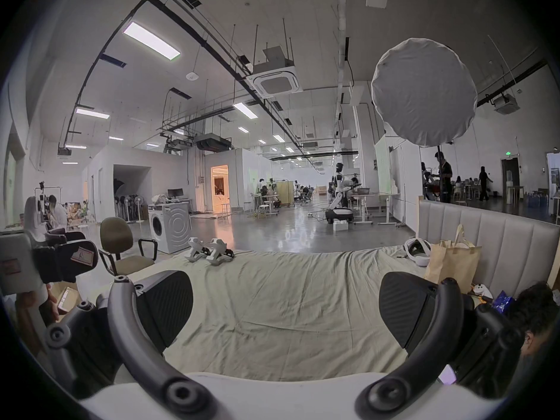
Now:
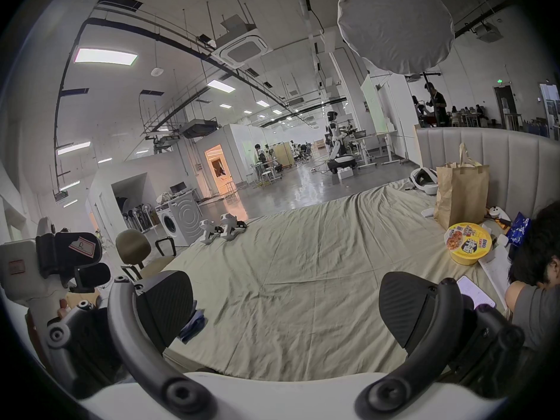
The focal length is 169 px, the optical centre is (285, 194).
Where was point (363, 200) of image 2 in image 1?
[354, 260]
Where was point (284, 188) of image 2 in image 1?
[277, 225]
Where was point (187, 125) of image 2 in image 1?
[202, 136]
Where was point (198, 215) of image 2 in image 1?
[187, 226]
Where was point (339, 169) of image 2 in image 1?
[336, 221]
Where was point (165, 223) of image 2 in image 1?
[153, 224]
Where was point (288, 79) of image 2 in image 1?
[308, 122]
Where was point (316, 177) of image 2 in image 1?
[311, 222]
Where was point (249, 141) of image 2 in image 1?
[256, 170]
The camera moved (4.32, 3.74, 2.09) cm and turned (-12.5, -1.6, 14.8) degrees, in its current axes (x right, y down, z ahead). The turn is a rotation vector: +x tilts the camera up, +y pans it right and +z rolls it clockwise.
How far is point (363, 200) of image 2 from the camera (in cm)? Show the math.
Match in image 1: (354, 260)
Lens distortion: too large to triangulate
Depth ≈ 102.0 cm
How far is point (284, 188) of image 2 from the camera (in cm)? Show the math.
Match in image 1: (277, 225)
Lens distortion: small
Without the rotation = (277, 225) rotated by (12.5, 1.6, -14.8) degrees = (285, 189)
Disparity in x = 285 - 284 = 1 px, too small to triangulate
Depth ≈ 473.5 cm
